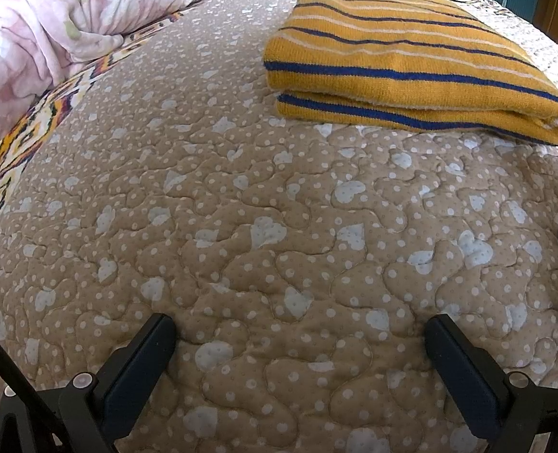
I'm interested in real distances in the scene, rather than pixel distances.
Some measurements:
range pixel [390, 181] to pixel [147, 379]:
14 centimetres
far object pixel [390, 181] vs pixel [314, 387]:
Pixel [390, 181]
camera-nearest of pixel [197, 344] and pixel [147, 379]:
Pixel [147, 379]
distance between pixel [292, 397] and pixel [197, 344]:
4 centimetres
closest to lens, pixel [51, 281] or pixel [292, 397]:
Pixel [292, 397]
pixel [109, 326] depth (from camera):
11 centimetres
